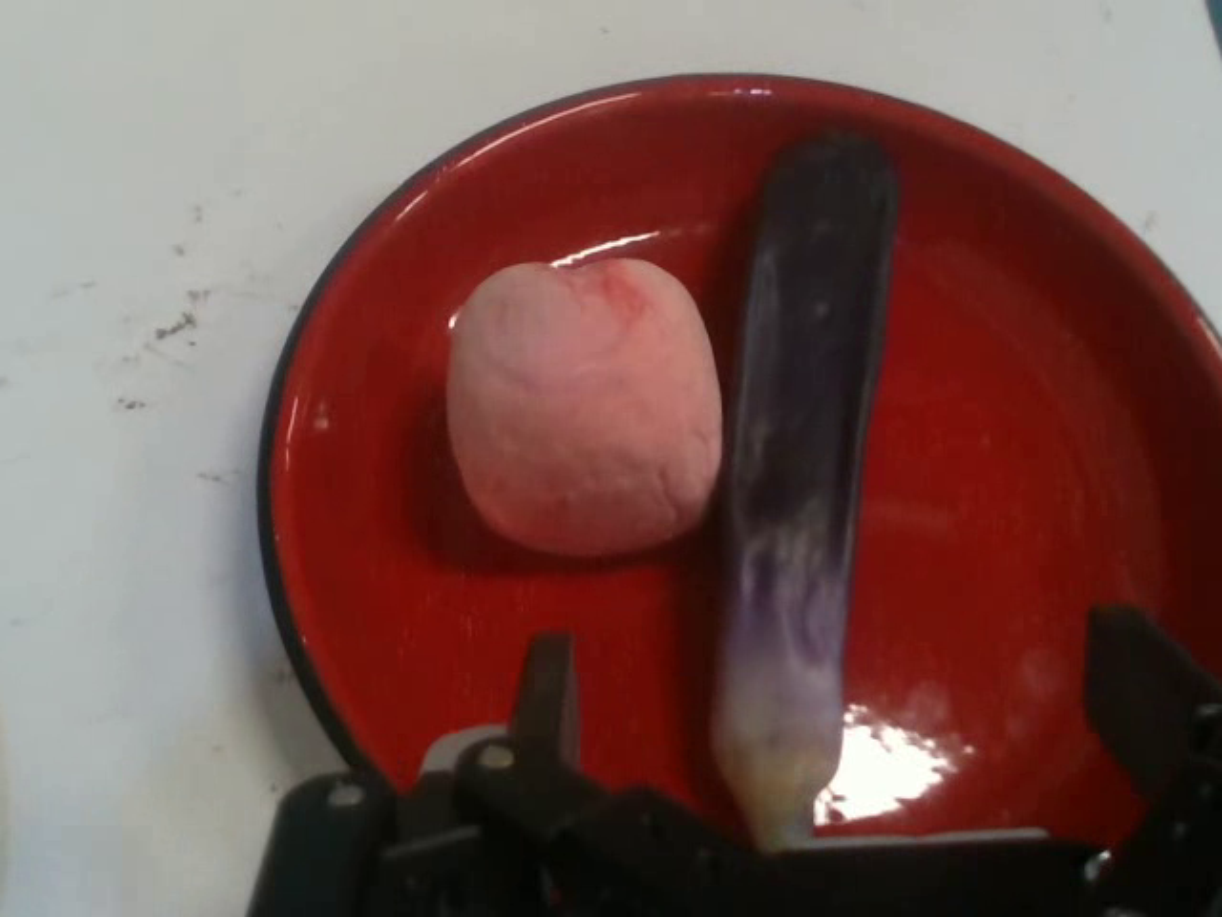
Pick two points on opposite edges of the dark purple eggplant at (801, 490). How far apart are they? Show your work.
True size ≈ 3.1 cm
Endpoints: (728, 483), (859, 497)
Apparent size = √((859 − 728)² + (497 − 483)²) = 132 px
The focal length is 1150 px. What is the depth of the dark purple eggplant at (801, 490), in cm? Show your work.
Depth = focal length × true size ÷ apparent size = 1150 × 3.1 ÷ 132 = 27.0 cm
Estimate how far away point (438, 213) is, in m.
0.311
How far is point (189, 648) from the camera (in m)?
0.280
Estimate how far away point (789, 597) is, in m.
0.263
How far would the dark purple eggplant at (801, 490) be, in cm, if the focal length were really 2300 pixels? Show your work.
Depth = focal length × true size ÷ apparent size = 2300 × 3.1 ÷ 132 = 54.0 cm
